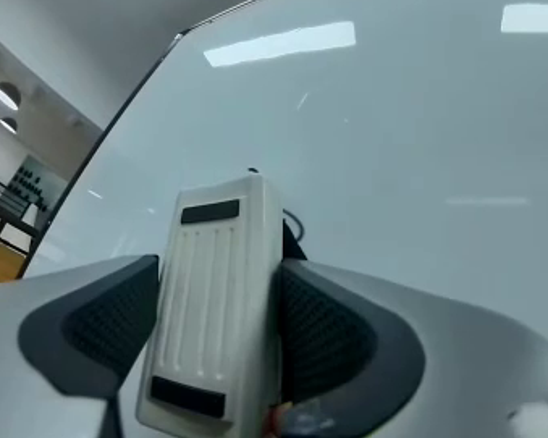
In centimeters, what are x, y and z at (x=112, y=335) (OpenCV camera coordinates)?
(-4.8, 4.0, 6.8)

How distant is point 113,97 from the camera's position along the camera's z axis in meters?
1.812

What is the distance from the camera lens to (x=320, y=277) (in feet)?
0.290

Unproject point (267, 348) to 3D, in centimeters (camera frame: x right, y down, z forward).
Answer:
(-0.1, 4.7, 9.1)

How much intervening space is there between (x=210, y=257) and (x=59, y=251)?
0.237 meters

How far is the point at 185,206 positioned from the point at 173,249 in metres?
0.020

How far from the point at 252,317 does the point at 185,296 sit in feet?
0.091

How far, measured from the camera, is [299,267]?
0.316 feet

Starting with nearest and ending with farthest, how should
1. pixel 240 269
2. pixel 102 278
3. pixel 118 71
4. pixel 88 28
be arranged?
pixel 102 278 < pixel 240 269 < pixel 88 28 < pixel 118 71

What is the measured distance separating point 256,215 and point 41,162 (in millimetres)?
5349

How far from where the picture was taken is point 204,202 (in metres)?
0.105

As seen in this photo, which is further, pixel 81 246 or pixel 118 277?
pixel 81 246

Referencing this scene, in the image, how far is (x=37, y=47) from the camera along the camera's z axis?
1062mm

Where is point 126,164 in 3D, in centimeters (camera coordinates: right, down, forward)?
(-16.0, -5.3, 23.2)

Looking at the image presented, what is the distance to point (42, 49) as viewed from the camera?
109.9 centimetres

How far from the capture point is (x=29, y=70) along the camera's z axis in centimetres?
109.9

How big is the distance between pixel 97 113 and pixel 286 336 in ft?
8.184

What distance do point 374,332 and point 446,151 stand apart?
0.322 ft

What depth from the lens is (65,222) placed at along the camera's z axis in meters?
0.235

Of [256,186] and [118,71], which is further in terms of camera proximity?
[118,71]

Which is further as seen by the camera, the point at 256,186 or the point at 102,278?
the point at 256,186

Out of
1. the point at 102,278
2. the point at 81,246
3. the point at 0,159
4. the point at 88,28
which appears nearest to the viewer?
the point at 102,278

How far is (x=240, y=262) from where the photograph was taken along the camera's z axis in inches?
3.83
